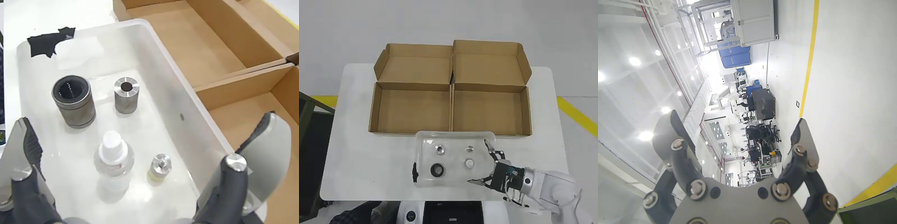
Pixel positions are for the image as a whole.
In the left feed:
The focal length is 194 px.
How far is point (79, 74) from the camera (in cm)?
34.2
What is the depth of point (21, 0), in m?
0.495
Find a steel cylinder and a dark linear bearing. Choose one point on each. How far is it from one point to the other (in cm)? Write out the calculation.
Steel cylinder: pixel (126, 95), depth ≈ 28.2 cm
Dark linear bearing: pixel (74, 100), depth ≈ 25.0 cm
Offset across the image ≈ 6.6 cm
Depth offset = 28.2 − 25.0 = 3.2 cm
Distance = √(offset across the image² + depth offset²) = √(6.6² + 3.2²) = 7.3 cm
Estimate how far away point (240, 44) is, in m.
0.392
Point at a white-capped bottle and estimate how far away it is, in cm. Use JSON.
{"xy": [112, 164], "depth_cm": 18.5}
